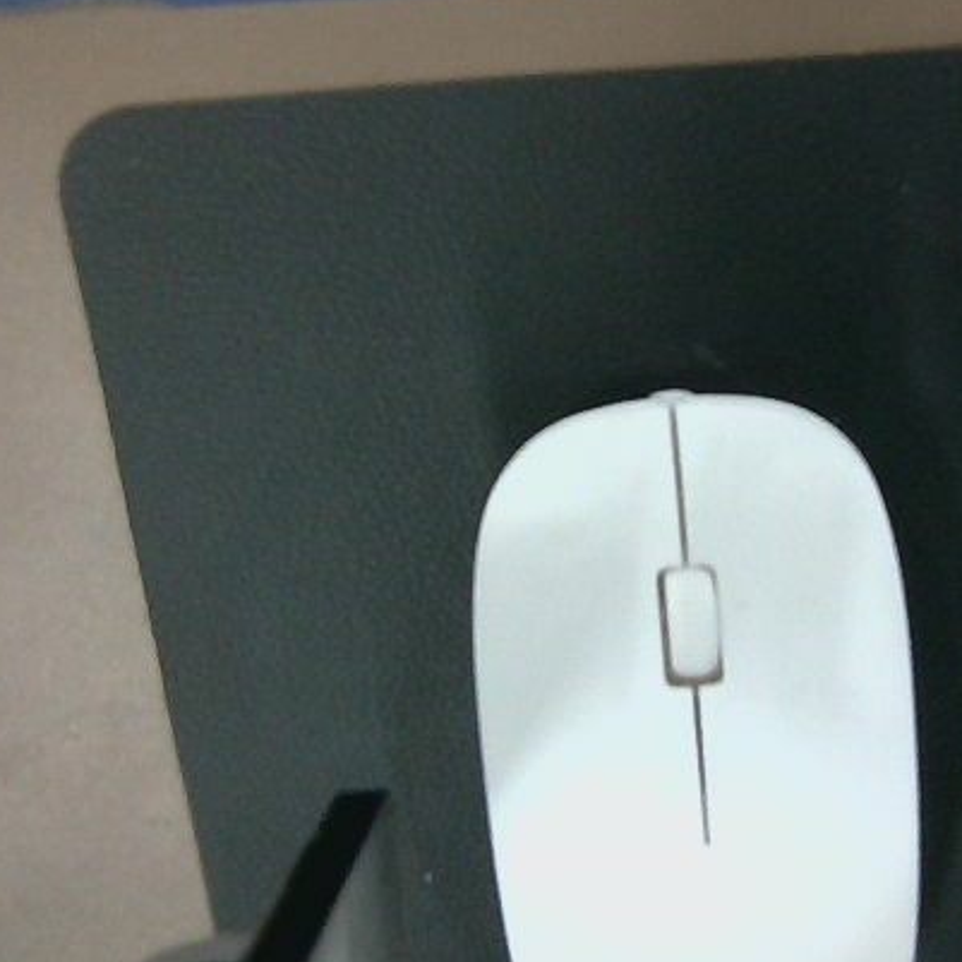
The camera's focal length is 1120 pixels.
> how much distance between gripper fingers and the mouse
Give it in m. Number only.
0.038
